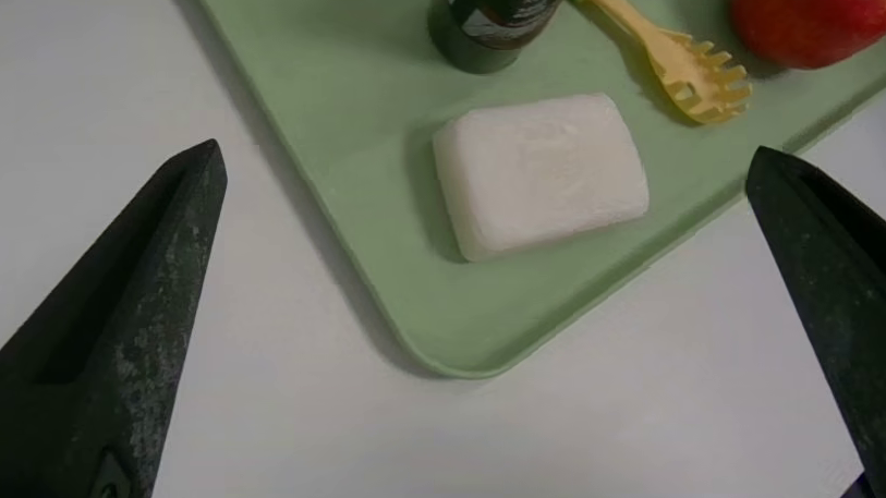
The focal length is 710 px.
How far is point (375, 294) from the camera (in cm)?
27.0
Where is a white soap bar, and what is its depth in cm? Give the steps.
Pixel: (543, 179)
Opposite edges: (523, 105), (559, 239)
Size in the image = sqrt((559 - 523)^2 + (239 - 105)^2) = 139 px
True size ≈ 5.7 cm
Depth = focal length * true size / size in the image = 710 * 5.7 / 139 = 29.1 cm
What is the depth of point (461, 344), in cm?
28.3
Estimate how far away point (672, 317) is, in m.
0.321
